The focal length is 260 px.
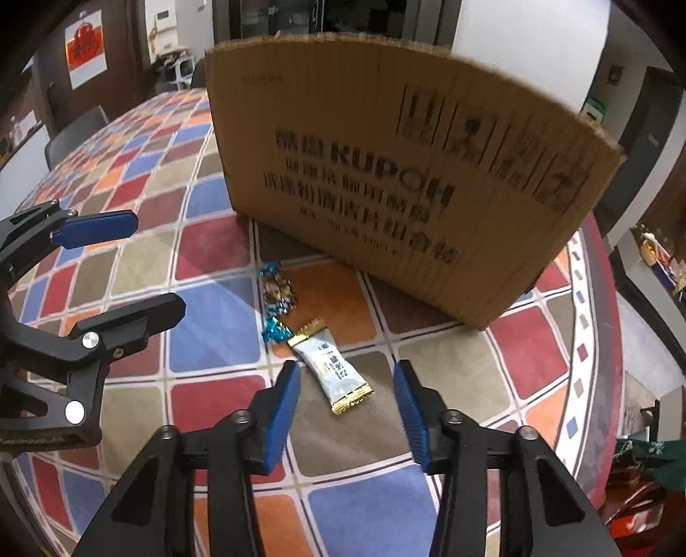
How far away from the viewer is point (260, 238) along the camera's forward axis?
206 mm

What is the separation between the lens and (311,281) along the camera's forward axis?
18.7cm

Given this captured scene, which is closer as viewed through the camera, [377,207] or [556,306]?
[377,207]

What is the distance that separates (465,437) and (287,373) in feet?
0.243

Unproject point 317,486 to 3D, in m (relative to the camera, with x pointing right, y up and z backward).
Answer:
(-0.016, -0.106, -0.117)

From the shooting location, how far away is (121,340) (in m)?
0.071

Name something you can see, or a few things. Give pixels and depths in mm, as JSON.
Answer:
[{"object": "brown cardboard box", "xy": [399, 172], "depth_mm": 111}, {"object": "blue twisted foil wrapper", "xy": [278, 300], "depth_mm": 161}]

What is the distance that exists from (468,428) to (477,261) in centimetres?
8.8

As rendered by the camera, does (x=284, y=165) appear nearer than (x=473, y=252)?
No

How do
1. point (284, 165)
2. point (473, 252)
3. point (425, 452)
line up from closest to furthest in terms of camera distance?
1. point (425, 452)
2. point (473, 252)
3. point (284, 165)

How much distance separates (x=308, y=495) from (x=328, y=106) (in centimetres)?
19.8

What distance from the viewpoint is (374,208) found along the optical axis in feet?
0.446

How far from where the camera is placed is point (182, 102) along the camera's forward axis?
48.2cm

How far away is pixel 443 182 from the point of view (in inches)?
4.06

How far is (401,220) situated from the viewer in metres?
0.133

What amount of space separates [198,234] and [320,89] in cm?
17.1

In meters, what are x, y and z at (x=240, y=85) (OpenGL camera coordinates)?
(-0.060, 0.119, -0.105)

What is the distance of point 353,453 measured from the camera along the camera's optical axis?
129 millimetres
